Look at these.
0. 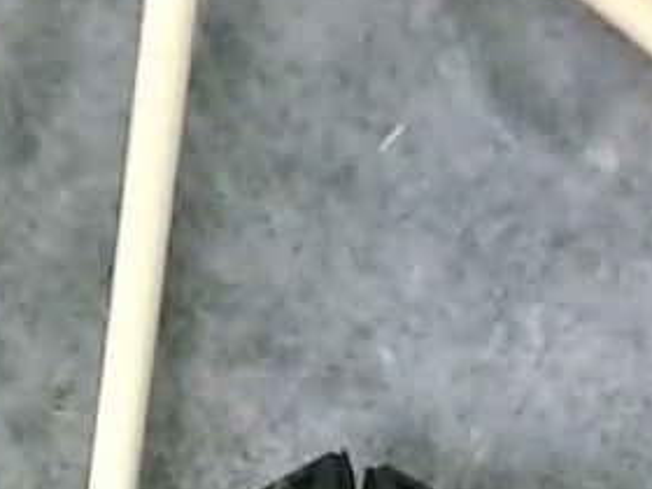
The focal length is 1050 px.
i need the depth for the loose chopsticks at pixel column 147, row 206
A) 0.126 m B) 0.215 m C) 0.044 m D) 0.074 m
A)
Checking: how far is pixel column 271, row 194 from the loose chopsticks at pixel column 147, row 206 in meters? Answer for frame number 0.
0.014 m
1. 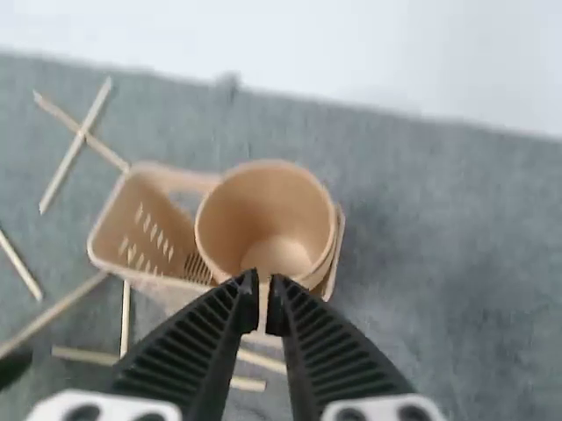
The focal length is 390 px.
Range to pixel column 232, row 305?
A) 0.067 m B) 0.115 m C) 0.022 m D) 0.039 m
B)
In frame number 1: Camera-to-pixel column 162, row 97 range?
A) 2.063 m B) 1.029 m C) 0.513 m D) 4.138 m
C)
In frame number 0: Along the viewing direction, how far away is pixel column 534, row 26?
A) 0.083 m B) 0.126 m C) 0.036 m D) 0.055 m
B)
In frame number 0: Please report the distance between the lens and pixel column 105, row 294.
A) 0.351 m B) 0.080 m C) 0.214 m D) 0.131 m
D)
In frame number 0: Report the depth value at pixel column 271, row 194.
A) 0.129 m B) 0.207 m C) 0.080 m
A)
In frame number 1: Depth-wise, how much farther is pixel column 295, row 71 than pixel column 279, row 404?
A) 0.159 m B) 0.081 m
A)
